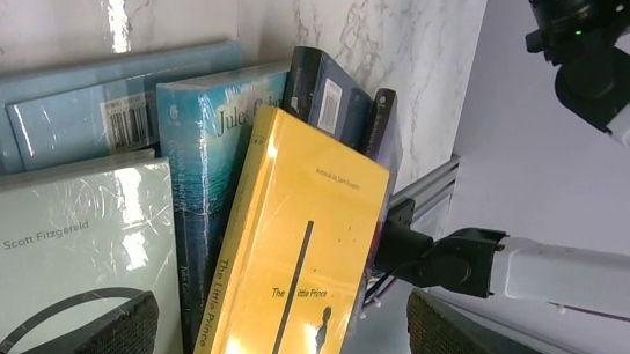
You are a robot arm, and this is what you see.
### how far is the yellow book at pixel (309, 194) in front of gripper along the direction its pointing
Roughly 11.5 cm

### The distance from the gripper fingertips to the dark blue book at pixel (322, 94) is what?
Roughly 17.7 cm

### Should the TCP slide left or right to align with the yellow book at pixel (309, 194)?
Right

